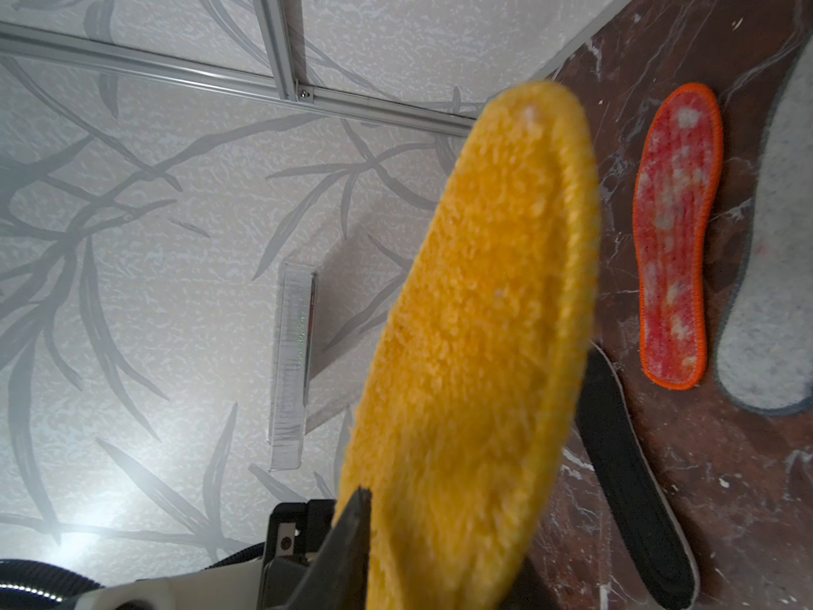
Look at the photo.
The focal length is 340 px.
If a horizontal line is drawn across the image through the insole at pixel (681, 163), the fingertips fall below it.
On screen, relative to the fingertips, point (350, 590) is lower.
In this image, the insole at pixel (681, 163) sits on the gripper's right.
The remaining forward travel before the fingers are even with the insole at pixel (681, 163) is 25.3 cm.
